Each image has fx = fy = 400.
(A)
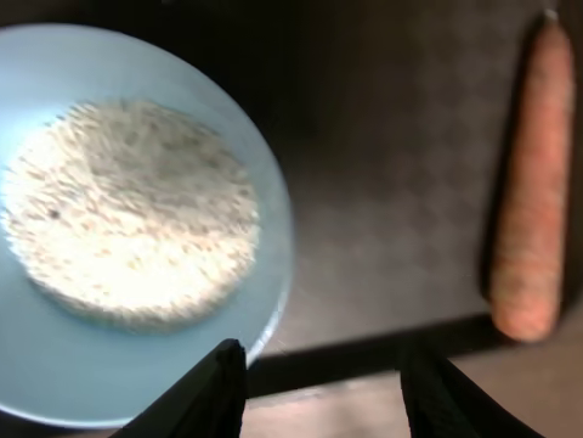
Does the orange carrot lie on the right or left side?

right

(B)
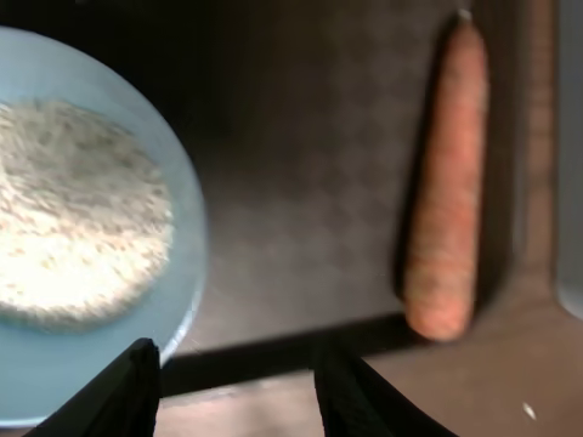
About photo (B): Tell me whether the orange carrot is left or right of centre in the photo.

right

